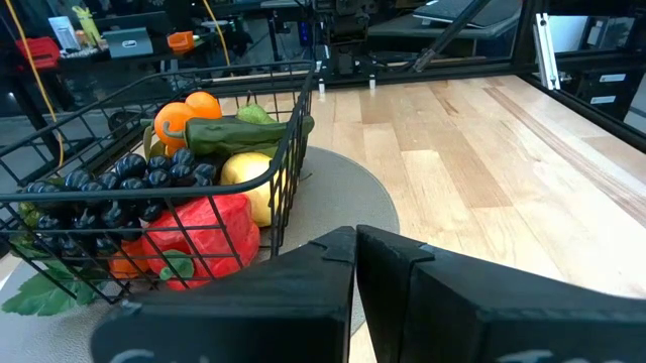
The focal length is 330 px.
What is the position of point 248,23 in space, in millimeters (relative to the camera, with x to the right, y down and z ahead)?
(-618, -1288, 2615)

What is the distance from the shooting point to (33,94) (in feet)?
7.77

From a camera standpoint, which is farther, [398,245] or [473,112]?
[473,112]

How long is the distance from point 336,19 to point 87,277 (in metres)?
0.58

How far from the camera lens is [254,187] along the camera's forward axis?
18.4 cm

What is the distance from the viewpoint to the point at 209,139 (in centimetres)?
30.1

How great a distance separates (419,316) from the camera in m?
0.06

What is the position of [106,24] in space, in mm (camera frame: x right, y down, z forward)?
(-1452, -1054, 2139)

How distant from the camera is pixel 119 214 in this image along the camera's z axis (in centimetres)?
23.8

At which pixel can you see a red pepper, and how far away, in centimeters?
[197,237], 25.1 centimeters

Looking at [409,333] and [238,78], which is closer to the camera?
[409,333]

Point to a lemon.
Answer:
(261, 207)

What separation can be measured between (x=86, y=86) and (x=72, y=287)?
8.297ft

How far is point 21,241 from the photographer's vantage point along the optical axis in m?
0.24

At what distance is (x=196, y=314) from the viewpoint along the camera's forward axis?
3.7 centimetres

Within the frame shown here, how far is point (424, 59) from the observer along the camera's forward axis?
0.70 metres

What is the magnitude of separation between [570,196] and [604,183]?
0.169 ft

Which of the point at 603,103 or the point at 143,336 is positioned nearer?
the point at 143,336

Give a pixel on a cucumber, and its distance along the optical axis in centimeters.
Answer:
[242, 131], 31.5 centimeters

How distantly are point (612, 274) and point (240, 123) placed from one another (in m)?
0.34
